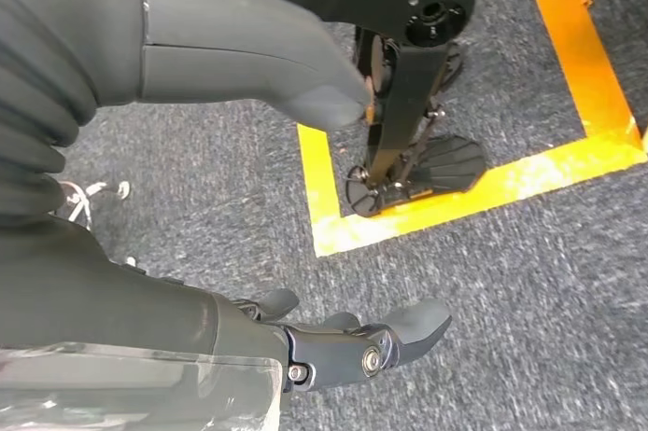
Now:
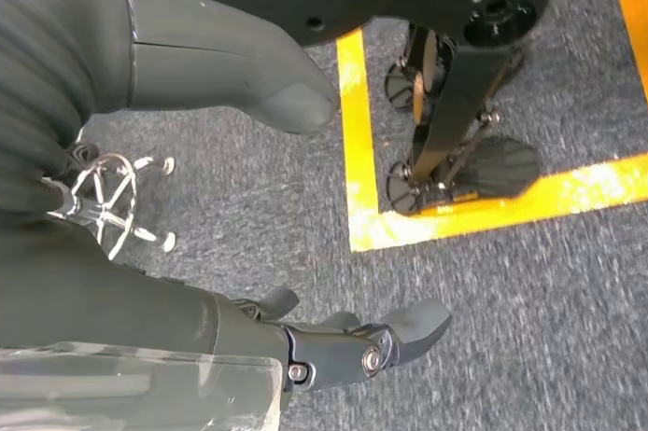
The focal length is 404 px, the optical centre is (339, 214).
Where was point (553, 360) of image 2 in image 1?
[514, 337]
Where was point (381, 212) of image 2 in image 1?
[343, 216]
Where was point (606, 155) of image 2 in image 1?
[542, 144]
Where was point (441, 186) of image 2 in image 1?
[397, 184]
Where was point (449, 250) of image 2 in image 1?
[410, 245]
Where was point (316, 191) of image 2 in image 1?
[278, 202]
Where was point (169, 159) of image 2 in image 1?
[123, 184]
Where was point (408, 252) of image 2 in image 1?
[372, 251]
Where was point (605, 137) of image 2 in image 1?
[540, 129]
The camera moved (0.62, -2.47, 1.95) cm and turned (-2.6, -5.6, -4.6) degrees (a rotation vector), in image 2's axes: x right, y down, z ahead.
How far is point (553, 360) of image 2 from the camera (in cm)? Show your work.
Match in image 1: (514, 337)
Lens distortion: small
With the camera's turn undone = (514, 337) rotated by (2.6, 5.6, 4.6) degrees = (550, 338)
Shift in y = 338 - 360 = -22 px
Pixels from centre = 338 - 214 = 124 px
Depth = (focal length × move down - pixels from centre × move ahead) / shift = (404 × (-2.47) - 124 × 1.95) / (-22) = (-997.88 - 241.8) / (-22) = -1239.68 / (-22) = 56.3 cm
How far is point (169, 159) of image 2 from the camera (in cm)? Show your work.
Match in image 1: (123, 184)
Lens distortion: small
With the camera's turn undone = (123, 184) rotated by (2.6, 5.6, 4.6) degrees = (174, 152)
Shift in y = 152 - 159 = -7 px, too small to triangulate
Depth ≈ 115.7 cm
